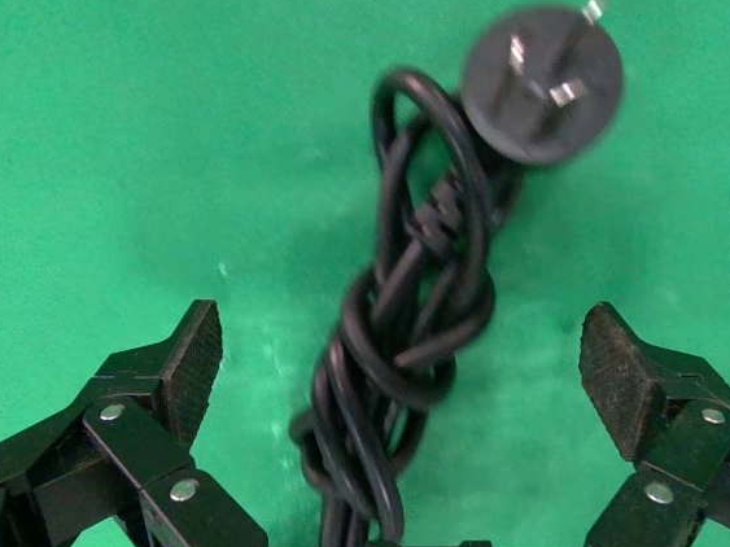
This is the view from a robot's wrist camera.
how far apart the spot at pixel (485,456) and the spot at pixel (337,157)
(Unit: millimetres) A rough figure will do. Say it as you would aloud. One hundred five millimetres
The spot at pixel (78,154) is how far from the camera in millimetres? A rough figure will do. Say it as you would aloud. One hundred sixty-six millimetres
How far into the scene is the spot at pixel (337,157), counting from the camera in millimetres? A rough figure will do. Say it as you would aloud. One hundred sixty-two millimetres
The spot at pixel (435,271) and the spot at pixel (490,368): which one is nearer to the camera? The spot at pixel (435,271)
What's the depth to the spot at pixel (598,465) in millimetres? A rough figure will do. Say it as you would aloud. One hundred seventy-eight millimetres
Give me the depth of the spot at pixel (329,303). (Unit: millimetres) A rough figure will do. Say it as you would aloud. One hundred seventy-one millimetres
